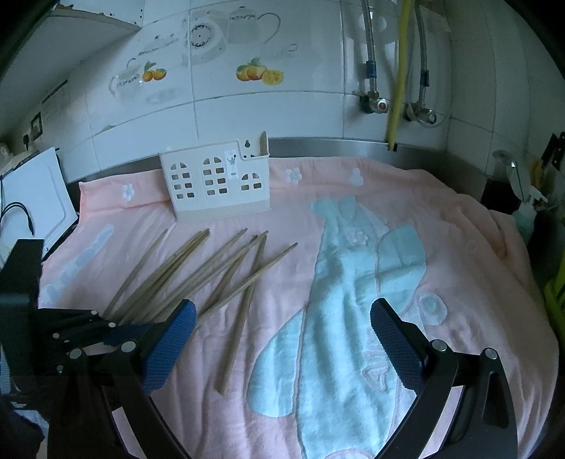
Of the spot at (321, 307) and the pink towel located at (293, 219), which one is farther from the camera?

pink towel located at (293, 219)

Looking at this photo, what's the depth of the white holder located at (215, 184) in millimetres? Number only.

359

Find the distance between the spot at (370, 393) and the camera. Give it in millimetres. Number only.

147

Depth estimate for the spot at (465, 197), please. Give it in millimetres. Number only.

332

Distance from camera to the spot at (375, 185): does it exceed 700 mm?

No

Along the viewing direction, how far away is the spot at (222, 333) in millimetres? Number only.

208

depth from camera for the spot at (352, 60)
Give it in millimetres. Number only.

335

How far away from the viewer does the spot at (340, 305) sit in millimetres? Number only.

224

